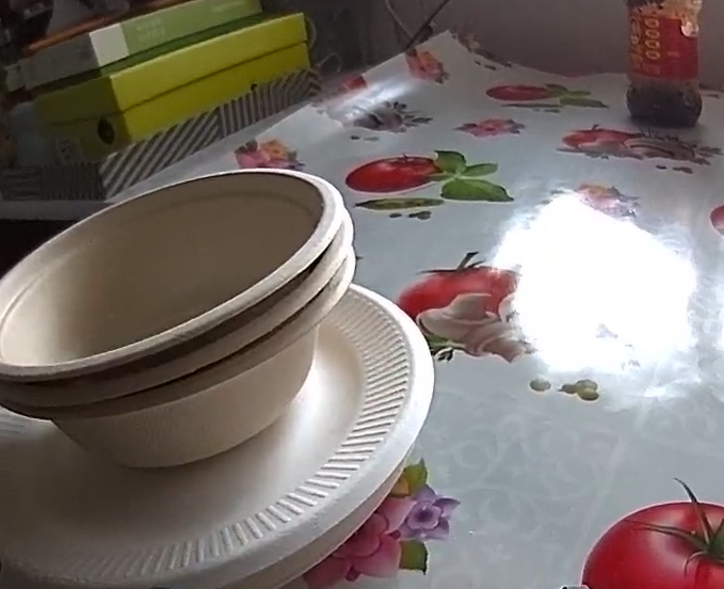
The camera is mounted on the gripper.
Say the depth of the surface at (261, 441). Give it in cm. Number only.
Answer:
20.7
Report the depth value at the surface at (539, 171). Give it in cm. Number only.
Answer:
42.3
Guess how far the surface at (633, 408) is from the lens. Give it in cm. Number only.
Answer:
21.5
